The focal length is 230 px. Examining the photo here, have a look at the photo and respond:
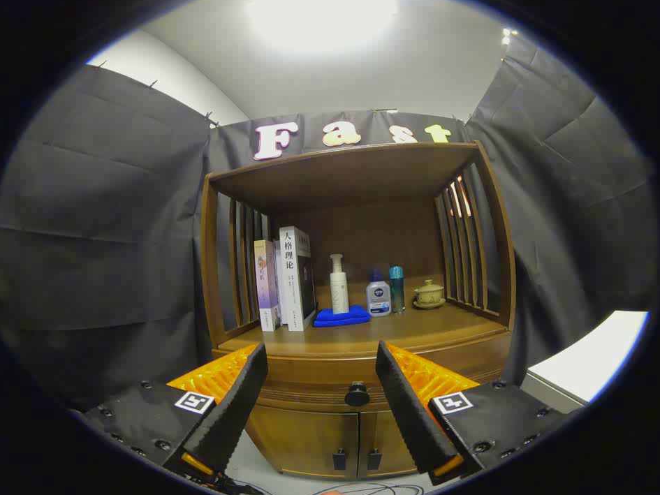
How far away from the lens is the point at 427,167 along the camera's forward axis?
44.0 cm

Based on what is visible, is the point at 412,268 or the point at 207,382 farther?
the point at 412,268

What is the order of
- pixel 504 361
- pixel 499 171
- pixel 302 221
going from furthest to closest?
pixel 499 171
pixel 302 221
pixel 504 361

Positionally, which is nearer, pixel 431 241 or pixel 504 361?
pixel 504 361

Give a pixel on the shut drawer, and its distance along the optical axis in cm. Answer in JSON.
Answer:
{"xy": [322, 386], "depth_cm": 30.6}

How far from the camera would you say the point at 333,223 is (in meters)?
0.697

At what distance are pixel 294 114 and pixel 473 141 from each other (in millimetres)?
1425

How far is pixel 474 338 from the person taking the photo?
293 mm

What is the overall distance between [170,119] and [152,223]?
0.759 m

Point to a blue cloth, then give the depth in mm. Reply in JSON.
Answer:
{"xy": [341, 317], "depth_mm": 496}

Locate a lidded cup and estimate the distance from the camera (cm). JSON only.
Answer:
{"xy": [429, 293], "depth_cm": 53.2}

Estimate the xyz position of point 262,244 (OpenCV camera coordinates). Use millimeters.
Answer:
(-148, -10, 492)

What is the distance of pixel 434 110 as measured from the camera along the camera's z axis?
1796mm

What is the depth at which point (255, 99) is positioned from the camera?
1.950 m

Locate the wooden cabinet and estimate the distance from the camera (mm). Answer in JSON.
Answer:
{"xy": [357, 372], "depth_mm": 301}

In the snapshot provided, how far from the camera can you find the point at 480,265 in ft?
1.289

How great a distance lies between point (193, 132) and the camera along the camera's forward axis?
1054 millimetres

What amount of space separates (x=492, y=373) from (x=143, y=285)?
1065 millimetres

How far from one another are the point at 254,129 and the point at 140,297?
4.355 feet

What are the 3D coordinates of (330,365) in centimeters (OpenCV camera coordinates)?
(0.1, 20.8, 30.9)

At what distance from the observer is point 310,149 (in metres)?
1.261
